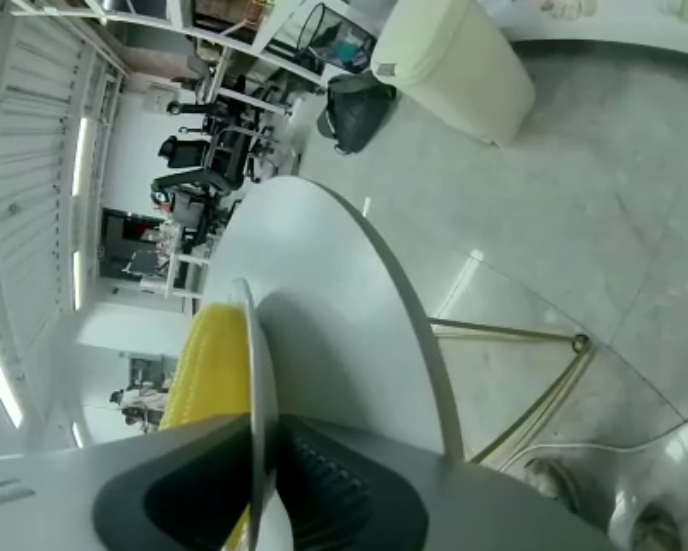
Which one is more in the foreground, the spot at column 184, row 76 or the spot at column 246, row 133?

The spot at column 246, row 133 sits closer.

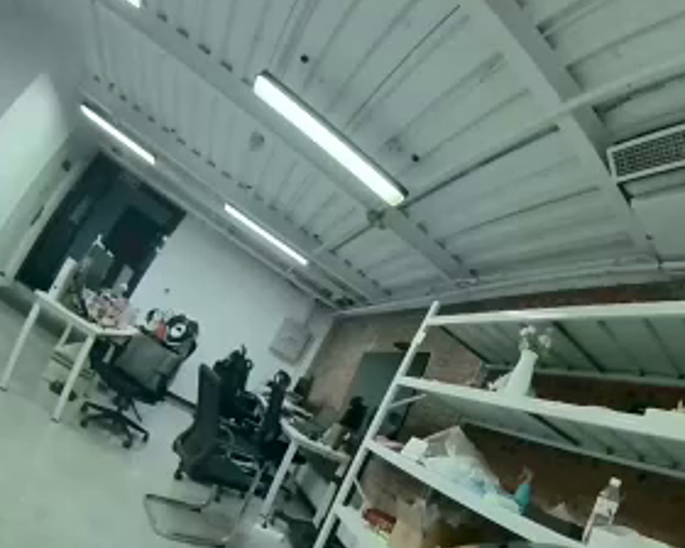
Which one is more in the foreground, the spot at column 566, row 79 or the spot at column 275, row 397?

The spot at column 566, row 79 sits closer.

